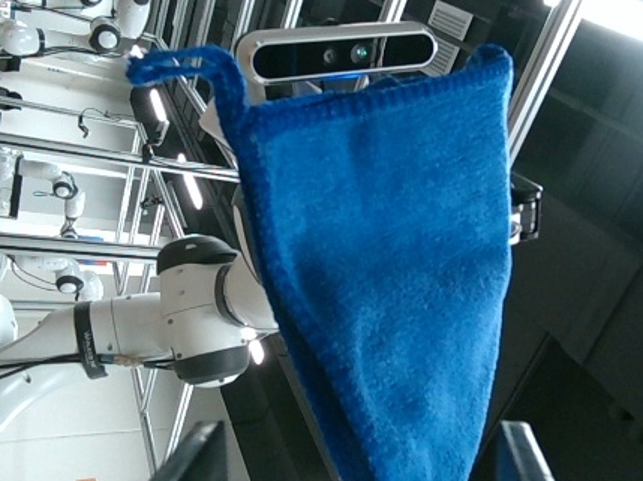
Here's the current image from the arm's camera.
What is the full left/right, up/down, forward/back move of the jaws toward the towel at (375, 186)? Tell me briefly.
Roughly 0 centimeters right, 8 centimeters up and 3 centimeters forward.

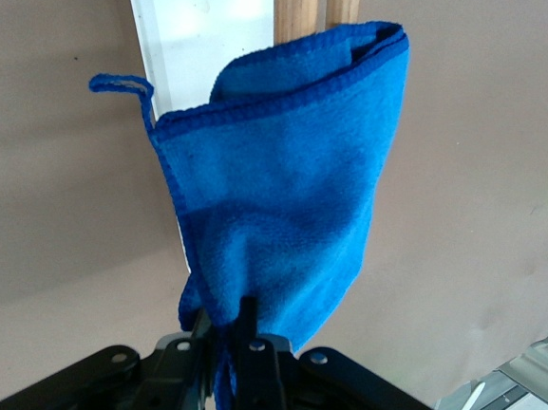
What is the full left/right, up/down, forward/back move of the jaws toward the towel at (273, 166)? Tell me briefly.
Roughly 2 centimeters right, 7 centimeters up and 2 centimeters back.

